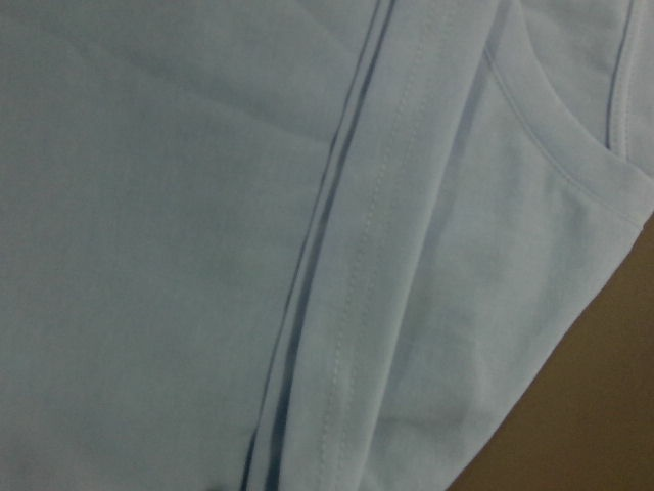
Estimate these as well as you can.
Along the viewing direction, how far away is the spot at pixel (226, 113) in centimeters? Number only.

15

Which of the spot at pixel (47, 358) and the spot at pixel (451, 163) is at the greater distance from the camera?

spot at pixel (451, 163)

what depth is the spot at pixel (180, 96) at
Give it in centimeters. Number only.

14

Now find how far the spot at pixel (180, 96) is from the spot at pixel (241, 182). Give it in centimeters. Number only.

3

Roughly how far is the spot at pixel (451, 163) from the spot at pixel (226, 113) in the actual scene in centimeters? Number only.

8

Depth estimate for the spot at pixel (234, 321), please. Give it in centimeters. Number only.

15

Not the pixel distance, the real one: how far is the spot at pixel (234, 321) from the spot at pixel (47, 358) in centimeters? Number only.

5

Guess how far the spot at pixel (241, 182) is from the lens. Give it in centimeters. Number only.

15

